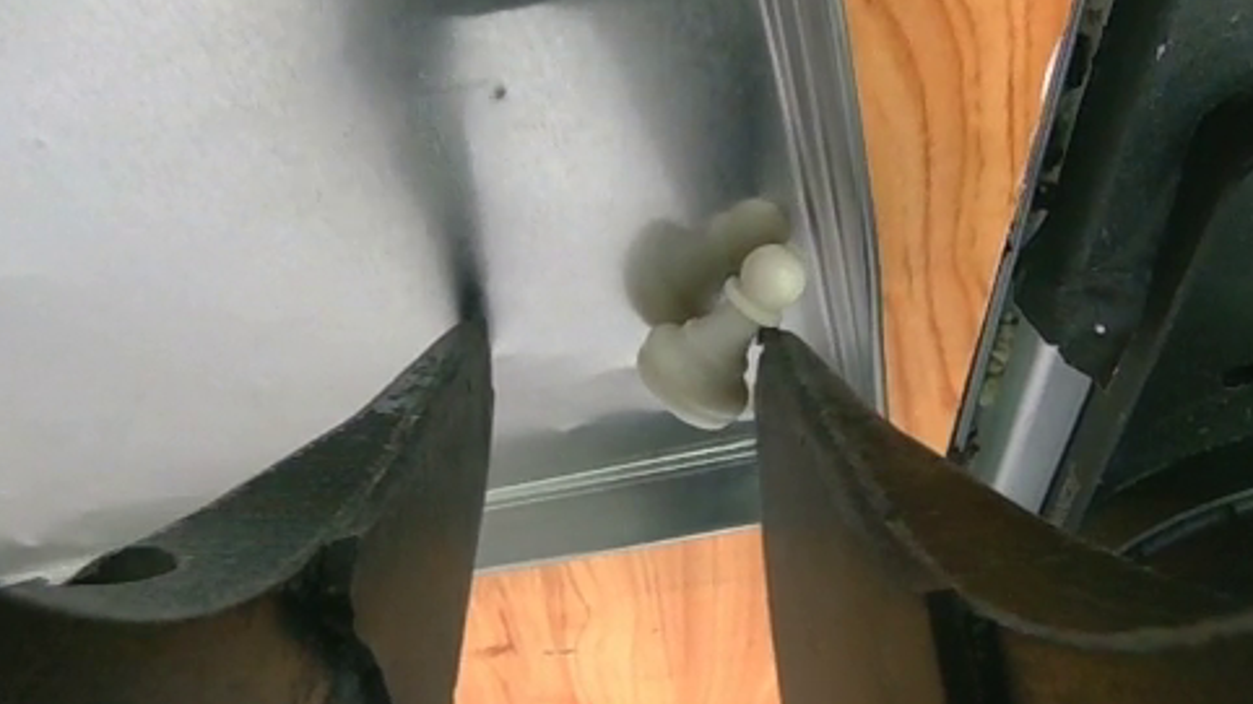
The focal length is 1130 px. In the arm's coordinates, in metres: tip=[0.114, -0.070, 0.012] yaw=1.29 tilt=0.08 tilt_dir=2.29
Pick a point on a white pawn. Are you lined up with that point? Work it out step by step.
White pawn: at (692, 357)
Spot straight below the gripper: (622, 336)
Error right in the picture: about 0.008 m
Error up in the picture: about 0.003 m
Picture right, in the arm's axes = (cos(yaw), sin(yaw)) = (cos(1.29), sin(1.29)) = (0.277, 0.961)
Picture up, in the arm's axes = (-sin(yaw), cos(yaw)) = (-0.961, 0.277)
Move = error right * picture right + error up * picture up = 0.008 * (0.277, 0.961) + 0.003 * (-0.961, 0.277) = (-0.001, 0.009) m
New position = tip + move = (0.114, -0.070) + (-0.001, 0.009) = (0.113, -0.061) m
Length of the move = sqrt((-0.001)^2 + 0.009^2) = 0.009 m
Lined up (within 0.02 m)? 0.009 < 0.02, so yes
